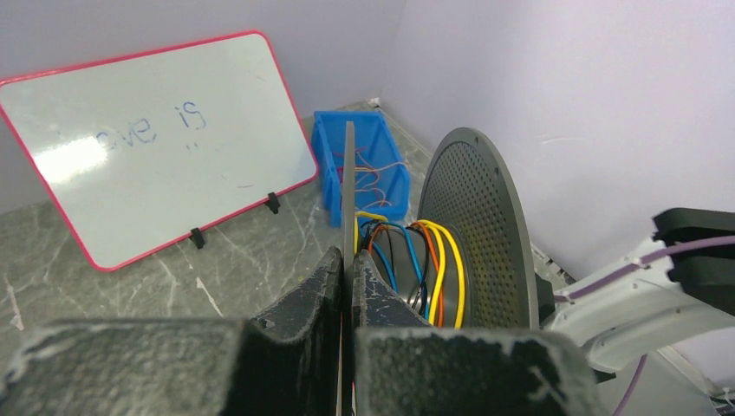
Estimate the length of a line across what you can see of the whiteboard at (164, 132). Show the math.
Real span ≈ 41.3 cm
Edge pixels: (42, 181), (284, 85)
Apparent span = √((284 - 42)² + (181 - 85)²) = 260 px
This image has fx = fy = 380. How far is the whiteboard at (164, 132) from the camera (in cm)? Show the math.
Distance from the camera = focal length · real span / apparent span = 380 · 41.3 / 260 = 60.4 cm
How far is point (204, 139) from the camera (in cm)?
64.9
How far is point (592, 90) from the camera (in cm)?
66.0
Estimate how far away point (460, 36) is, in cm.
80.8
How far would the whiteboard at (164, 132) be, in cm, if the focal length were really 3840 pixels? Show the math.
Distance from the camera = focal length · real span / apparent span = 3840 · 41.3 / 260 = 610.0 cm
